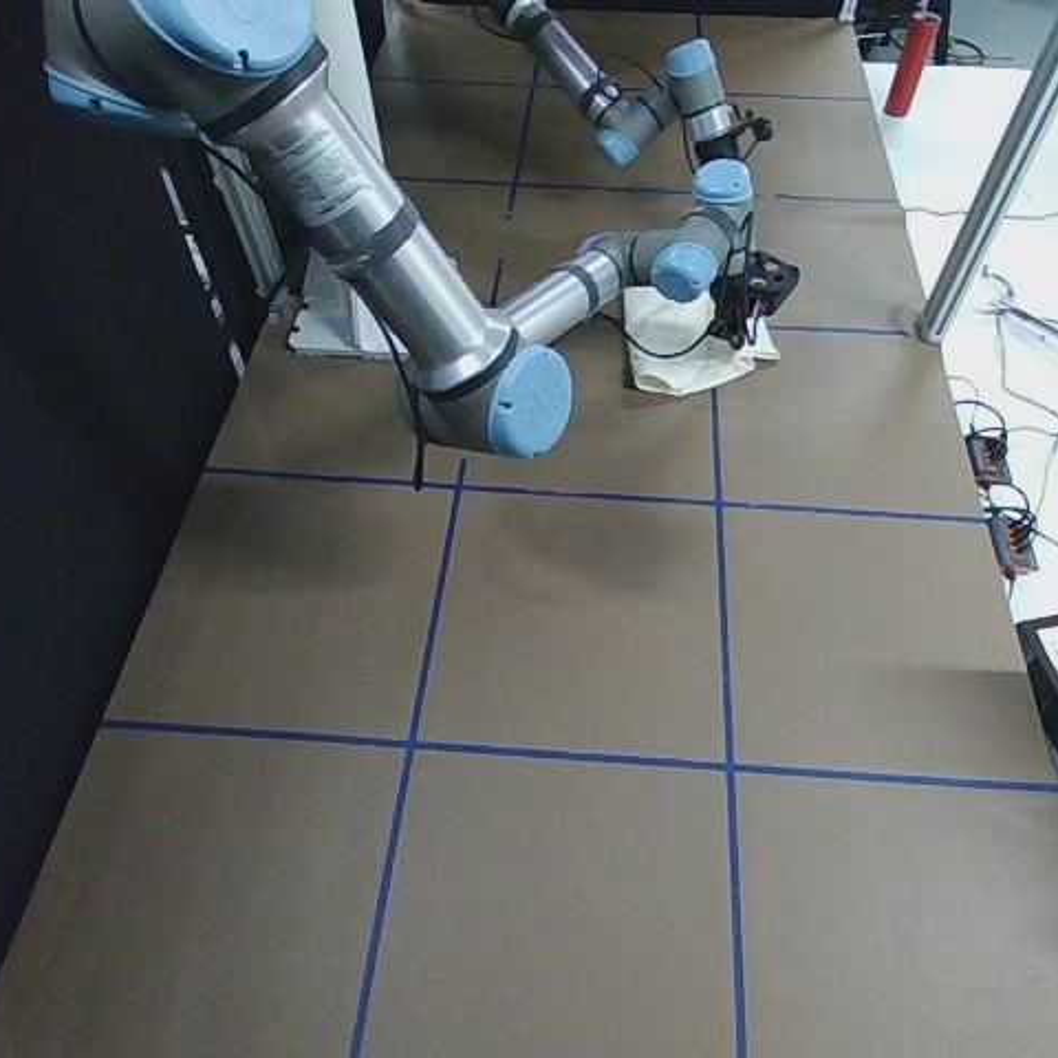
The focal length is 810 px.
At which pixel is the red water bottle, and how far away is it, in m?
(913, 60), 1.953 m
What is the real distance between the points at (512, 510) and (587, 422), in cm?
21.2
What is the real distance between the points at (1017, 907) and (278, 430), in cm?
119.6
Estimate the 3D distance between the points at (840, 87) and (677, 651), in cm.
155.5
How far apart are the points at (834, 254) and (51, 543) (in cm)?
139.2
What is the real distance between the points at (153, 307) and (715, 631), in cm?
91.8
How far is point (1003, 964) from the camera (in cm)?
88.0
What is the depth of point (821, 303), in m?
1.500
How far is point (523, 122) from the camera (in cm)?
184.2
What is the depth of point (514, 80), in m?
1.950
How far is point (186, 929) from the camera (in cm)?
89.9
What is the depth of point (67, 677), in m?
1.034
